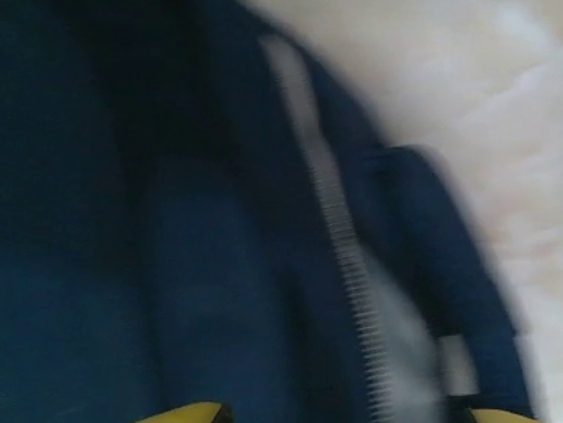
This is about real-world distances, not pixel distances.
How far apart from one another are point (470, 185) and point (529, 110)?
0.115 ft

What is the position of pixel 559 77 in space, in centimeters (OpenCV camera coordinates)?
(10.2, -4.9, 20.8)

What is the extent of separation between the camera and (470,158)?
0.693 ft

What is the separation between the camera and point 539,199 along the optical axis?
212 mm

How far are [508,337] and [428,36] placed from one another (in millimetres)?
110

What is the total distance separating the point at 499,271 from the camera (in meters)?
0.214

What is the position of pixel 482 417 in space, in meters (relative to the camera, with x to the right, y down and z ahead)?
(0.029, 0.030, 0.083)

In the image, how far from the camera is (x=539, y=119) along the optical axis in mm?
209

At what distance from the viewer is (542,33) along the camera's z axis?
0.207 metres

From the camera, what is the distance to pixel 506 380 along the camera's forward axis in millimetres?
157

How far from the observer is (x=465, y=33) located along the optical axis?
8.18 inches

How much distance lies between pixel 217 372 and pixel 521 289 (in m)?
0.118

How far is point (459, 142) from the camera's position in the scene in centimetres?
21.1

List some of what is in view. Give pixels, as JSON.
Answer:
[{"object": "backpack", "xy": [53, 306]}]
